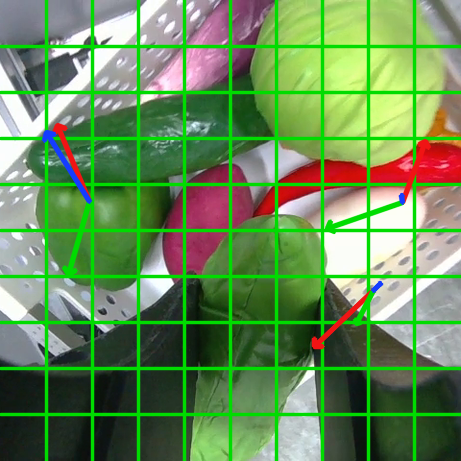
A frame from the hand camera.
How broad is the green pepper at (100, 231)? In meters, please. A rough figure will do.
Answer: 0.07 m
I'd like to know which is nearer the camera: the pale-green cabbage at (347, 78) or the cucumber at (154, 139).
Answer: the pale-green cabbage
